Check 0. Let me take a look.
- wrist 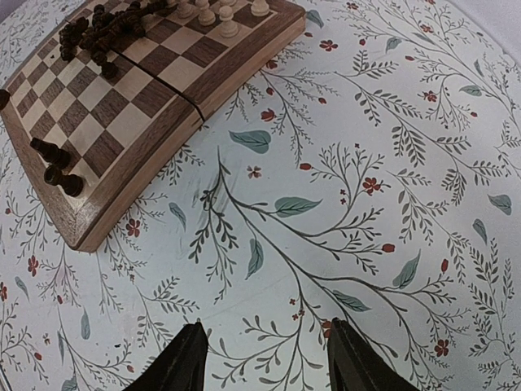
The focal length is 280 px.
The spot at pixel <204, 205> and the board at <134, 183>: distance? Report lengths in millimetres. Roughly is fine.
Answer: 55
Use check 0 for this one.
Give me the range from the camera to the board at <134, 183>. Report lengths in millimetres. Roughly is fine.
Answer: 189
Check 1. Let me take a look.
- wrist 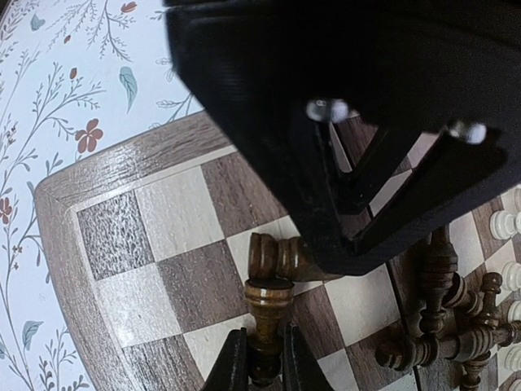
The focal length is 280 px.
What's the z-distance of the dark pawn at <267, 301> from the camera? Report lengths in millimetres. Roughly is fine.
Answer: 83
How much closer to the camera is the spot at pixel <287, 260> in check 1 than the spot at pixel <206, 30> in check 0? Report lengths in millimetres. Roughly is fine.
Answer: 129
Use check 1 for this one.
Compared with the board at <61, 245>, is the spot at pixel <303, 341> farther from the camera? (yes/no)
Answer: No
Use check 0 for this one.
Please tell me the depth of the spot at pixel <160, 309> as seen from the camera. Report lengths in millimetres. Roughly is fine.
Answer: 179
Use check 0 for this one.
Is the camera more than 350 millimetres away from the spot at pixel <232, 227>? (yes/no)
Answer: No
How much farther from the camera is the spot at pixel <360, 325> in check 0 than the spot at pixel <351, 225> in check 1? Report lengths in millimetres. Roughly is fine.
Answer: 58
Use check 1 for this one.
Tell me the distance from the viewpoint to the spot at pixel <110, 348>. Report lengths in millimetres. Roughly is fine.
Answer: 94
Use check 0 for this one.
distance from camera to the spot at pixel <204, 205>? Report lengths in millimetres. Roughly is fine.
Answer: 198
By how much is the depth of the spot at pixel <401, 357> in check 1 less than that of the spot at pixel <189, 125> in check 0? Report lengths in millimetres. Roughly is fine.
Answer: 116
